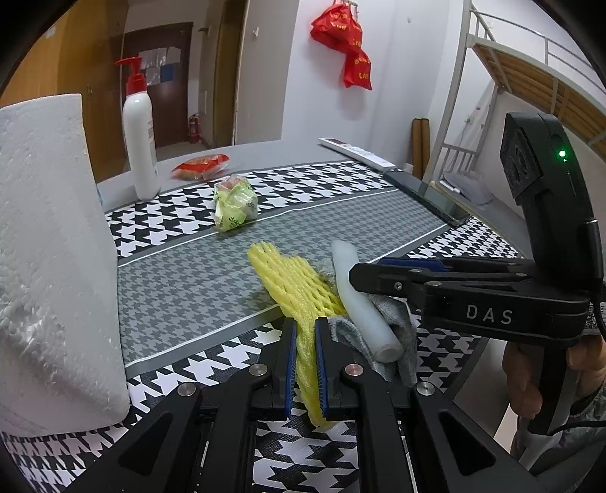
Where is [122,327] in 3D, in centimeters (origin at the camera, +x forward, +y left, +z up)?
(12.9, 13.5, -4.7)

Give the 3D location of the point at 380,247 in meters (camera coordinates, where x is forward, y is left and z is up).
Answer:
(0.233, -0.079, 0.017)

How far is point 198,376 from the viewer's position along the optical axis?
0.12 meters

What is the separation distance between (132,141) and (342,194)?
0.29 metres

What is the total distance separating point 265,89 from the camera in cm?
118.2

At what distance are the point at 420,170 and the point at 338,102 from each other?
1166 mm

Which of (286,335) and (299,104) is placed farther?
(299,104)

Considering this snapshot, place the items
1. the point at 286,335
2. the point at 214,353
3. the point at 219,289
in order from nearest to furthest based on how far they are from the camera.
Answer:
1. the point at 286,335
2. the point at 214,353
3. the point at 219,289

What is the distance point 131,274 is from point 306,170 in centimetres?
29.6

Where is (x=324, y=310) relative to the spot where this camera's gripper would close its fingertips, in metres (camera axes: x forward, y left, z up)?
(0.003, -0.011, 0.008)

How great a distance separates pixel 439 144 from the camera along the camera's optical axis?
106.0cm

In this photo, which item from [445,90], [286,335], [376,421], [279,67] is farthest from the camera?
[445,90]

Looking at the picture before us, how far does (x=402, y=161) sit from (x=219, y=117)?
202.7 centimetres

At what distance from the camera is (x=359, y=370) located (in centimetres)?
7.7

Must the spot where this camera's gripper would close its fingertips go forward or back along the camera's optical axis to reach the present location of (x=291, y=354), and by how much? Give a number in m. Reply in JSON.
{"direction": "back", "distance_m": 0.041}

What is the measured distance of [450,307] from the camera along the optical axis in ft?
0.25

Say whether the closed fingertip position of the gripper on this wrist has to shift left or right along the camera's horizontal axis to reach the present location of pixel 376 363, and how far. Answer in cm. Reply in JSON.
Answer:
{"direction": "right", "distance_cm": 4.1}

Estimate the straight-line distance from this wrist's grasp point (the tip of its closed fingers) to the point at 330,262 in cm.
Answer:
6.1

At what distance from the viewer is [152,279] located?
166mm

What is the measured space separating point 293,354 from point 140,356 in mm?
110

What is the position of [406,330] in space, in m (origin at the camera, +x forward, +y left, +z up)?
(0.127, -0.061, -0.040)

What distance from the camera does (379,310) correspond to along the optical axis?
13.2 centimetres

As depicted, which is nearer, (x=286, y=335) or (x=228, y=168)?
(x=286, y=335)

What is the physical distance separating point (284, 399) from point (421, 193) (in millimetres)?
368

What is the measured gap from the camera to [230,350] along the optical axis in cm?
13.6

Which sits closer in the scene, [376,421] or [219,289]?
[376,421]

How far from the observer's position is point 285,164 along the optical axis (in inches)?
14.68
